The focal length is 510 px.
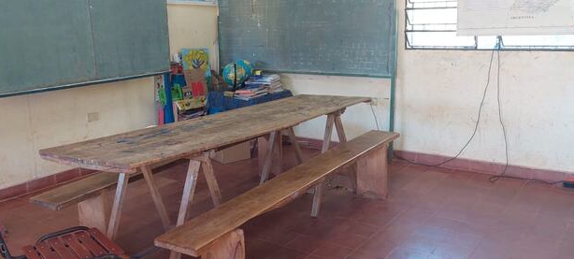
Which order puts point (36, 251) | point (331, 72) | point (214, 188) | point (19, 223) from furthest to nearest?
point (331, 72) → point (19, 223) → point (214, 188) → point (36, 251)

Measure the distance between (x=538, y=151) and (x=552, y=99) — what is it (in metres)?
0.46

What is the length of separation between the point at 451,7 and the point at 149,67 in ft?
9.07

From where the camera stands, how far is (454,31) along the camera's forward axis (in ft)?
15.0

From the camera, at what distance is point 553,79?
422 cm

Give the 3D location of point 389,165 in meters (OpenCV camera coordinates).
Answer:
(0.99, 0.34, 4.98)

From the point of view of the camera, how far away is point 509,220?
3588 millimetres

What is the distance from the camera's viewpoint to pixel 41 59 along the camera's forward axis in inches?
151

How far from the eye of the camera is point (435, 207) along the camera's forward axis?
3858 millimetres

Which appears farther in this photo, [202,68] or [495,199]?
[202,68]

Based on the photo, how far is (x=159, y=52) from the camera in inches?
188

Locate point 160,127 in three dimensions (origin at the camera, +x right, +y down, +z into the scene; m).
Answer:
(-0.76, -0.01, 3.09)

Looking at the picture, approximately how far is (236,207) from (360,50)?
9.18ft

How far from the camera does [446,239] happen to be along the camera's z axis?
3.29 metres

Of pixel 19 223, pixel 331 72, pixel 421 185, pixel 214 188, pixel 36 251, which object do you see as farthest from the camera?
pixel 331 72

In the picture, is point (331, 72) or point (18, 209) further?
point (331, 72)

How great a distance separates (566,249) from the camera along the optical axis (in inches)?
123

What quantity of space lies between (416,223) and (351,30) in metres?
2.17

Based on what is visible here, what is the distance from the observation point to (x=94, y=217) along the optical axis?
2.85 meters

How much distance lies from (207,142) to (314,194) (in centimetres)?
130

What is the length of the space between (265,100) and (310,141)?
811 millimetres

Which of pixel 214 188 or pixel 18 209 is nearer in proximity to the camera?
pixel 214 188

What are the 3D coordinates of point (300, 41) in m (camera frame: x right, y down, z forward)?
(0.14, -0.92, 5.34)
